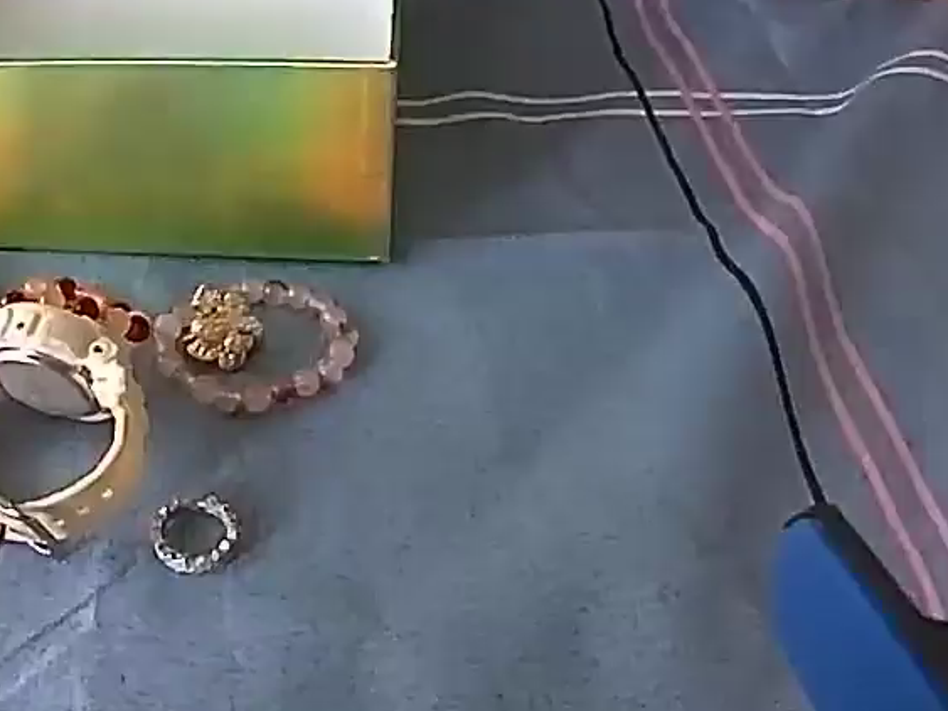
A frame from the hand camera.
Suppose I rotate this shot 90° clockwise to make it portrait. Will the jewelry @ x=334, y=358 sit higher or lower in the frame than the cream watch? Lower.
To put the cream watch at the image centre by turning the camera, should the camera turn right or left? Left.
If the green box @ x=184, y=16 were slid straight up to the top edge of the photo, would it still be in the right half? No.
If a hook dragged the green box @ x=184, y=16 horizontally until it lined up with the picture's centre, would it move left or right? Right.
